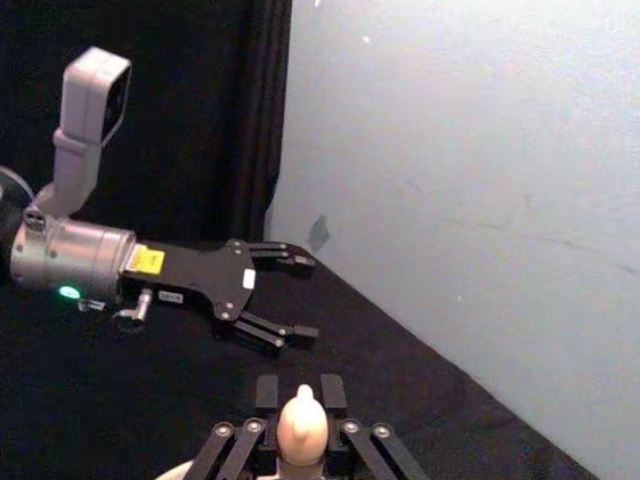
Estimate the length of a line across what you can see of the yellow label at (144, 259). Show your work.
Real span ≈ 2.3 cm
Edge pixels: (132, 256), (162, 264)
Span in the image = √((162 − 132)² + (264 − 256)²) = 31 px
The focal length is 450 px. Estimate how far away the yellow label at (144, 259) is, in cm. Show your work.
Distance from the camera = focal length × real span / span in the image = 450 × 2.3 / 31 = 33.4 cm
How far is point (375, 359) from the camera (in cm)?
51.3
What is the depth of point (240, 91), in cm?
95.3
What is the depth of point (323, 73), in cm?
79.3
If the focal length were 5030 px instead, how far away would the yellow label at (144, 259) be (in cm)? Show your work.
Distance from the camera = focal length × real span / span in the image = 5030 × 2.3 / 31 = 373.2 cm
